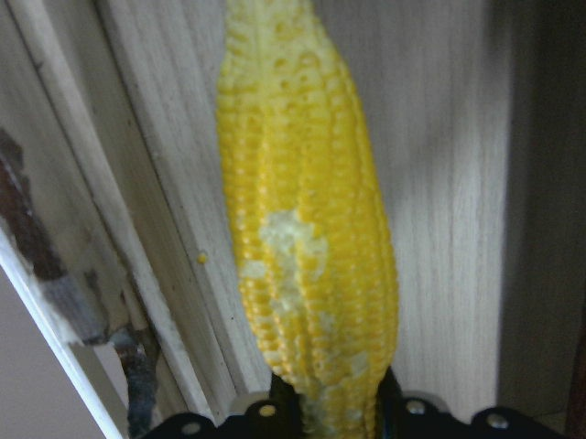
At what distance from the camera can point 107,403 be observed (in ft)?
0.592

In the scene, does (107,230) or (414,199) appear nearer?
(107,230)

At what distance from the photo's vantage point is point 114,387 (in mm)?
177

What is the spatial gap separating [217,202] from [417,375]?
0.160 metres

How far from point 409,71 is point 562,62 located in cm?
6.6

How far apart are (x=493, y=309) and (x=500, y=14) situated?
150 millimetres

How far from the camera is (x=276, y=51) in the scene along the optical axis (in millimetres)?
110

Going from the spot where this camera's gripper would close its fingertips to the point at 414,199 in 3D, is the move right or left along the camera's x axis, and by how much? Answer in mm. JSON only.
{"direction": "right", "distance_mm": 43}

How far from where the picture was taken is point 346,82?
4.51 inches

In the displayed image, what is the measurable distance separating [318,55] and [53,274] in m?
0.091

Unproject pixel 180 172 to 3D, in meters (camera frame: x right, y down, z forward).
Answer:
(-0.048, -0.020, 0.176)

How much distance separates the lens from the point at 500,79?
177 mm

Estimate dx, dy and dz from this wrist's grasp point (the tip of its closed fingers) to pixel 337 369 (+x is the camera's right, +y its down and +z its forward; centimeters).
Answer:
(0.0, -1.2, -3.1)

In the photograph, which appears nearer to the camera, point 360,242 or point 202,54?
point 360,242

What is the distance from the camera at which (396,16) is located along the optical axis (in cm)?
16.0

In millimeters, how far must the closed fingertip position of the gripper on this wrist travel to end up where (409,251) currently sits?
80

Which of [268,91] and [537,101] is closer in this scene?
[268,91]

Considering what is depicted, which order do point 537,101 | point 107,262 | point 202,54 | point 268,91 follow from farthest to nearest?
point 537,101
point 202,54
point 107,262
point 268,91

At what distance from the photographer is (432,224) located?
205 mm

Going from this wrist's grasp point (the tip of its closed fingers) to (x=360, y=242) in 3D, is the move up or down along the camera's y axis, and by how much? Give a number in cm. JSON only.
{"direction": "up", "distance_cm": 5.1}

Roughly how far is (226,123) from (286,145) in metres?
0.018

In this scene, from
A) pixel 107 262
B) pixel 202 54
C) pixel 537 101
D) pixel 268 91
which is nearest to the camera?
pixel 268 91

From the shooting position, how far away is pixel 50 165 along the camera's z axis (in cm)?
11.7

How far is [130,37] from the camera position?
15.1 cm

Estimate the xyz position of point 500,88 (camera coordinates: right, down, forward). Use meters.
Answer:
(0.086, -0.056, 0.178)

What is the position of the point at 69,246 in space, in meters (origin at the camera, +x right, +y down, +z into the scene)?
(-0.062, 0.007, 0.117)

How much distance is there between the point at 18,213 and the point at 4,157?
0.014 metres
